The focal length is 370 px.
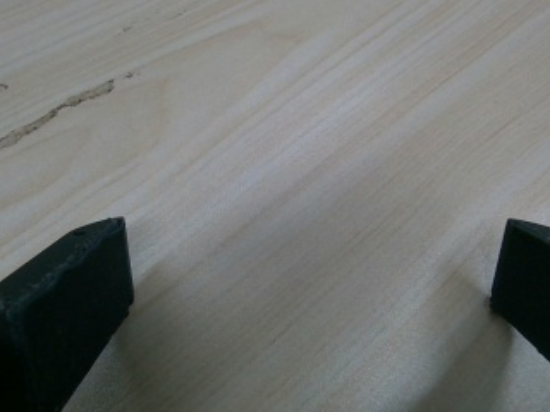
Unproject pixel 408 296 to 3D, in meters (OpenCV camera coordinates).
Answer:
(0.037, 0.025, 0.103)

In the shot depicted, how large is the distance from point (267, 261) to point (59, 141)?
0.265ft

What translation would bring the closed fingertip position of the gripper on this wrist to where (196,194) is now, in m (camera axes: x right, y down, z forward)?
(-0.035, -0.011, 0.002)

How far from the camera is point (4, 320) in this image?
0.174 ft

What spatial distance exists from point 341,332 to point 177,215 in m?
0.058

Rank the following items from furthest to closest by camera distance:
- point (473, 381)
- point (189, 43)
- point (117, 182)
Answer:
1. point (189, 43)
2. point (117, 182)
3. point (473, 381)

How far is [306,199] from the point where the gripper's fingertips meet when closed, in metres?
0.010

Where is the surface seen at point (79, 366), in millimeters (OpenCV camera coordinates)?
(-36, 30, 69)

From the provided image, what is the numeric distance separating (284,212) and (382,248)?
31 mm

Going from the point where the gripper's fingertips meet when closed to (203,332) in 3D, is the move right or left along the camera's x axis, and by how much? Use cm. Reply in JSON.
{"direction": "left", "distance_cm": 3.0}

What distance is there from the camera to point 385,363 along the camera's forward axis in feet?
0.312

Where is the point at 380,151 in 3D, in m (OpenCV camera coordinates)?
(0.035, -0.018, 0.122)

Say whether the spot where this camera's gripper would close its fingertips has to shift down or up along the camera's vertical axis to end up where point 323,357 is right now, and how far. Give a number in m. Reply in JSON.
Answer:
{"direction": "down", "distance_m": 0.032}

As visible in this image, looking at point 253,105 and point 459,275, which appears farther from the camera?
point 253,105

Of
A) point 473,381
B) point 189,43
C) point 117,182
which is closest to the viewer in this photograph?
point 473,381

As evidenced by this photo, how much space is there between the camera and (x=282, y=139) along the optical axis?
4.89 inches

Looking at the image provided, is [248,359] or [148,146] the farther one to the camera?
[148,146]

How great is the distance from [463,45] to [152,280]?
14.2cm

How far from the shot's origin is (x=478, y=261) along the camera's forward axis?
107mm

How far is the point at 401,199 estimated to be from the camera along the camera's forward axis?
11.5 cm

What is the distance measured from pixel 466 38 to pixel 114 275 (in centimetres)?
15.1

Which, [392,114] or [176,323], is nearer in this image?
[176,323]

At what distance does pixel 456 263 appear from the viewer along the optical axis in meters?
0.106

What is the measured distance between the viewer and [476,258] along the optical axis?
0.351 ft

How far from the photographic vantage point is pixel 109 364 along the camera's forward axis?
0.312ft

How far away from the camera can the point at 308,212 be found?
0.113 meters

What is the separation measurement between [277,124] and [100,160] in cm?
5.9
